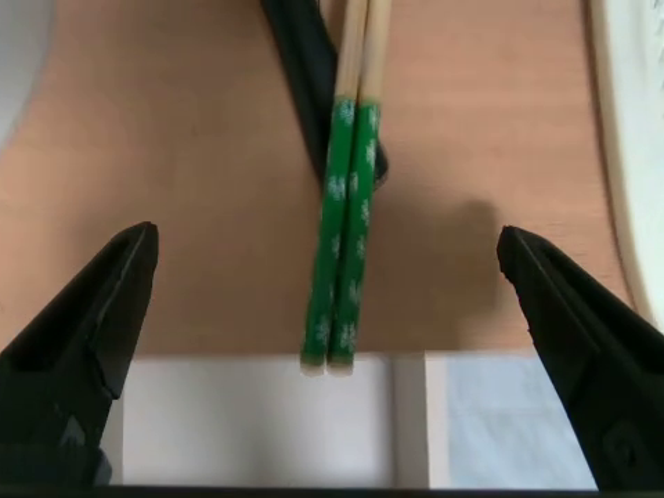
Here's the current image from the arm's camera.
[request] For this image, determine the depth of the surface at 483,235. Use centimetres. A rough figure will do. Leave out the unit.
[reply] 16
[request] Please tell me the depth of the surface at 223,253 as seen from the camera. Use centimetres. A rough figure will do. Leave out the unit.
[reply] 15
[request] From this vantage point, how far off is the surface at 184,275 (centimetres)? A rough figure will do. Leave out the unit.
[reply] 15
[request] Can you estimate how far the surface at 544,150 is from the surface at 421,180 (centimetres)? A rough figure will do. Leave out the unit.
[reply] 5
